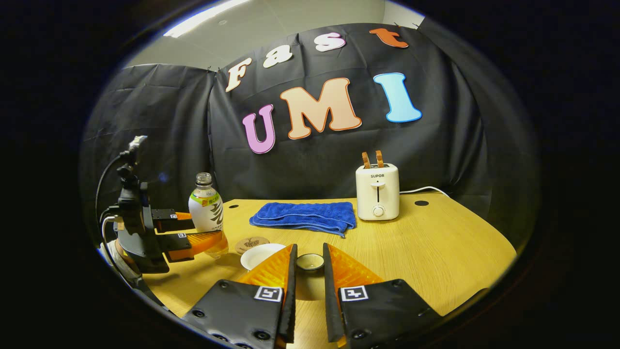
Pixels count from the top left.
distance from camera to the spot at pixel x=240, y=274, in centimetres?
~23.0 cm

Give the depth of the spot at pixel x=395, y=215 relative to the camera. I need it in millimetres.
~398 mm

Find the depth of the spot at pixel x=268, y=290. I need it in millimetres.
~60 mm

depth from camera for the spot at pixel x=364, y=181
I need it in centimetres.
~41.8 cm

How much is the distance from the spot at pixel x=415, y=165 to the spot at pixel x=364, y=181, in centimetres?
~35.1 cm

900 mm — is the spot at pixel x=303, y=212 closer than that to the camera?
yep

